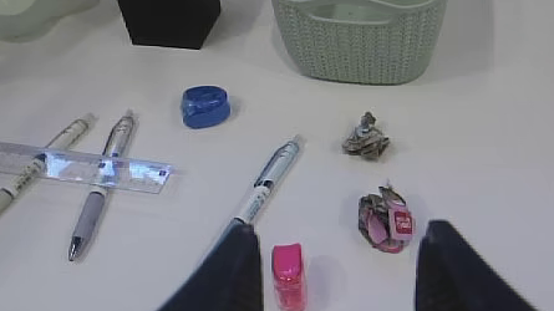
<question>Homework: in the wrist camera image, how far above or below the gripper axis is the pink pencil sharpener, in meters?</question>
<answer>0.165 m down.</answer>
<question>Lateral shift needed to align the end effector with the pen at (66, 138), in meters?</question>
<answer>0.215 m to the left.</answer>
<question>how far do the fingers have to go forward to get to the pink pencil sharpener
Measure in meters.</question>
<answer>0.208 m.</answer>
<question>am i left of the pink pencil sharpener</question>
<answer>No.</answer>
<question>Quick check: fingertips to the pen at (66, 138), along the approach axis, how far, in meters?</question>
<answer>0.359 m.</answer>
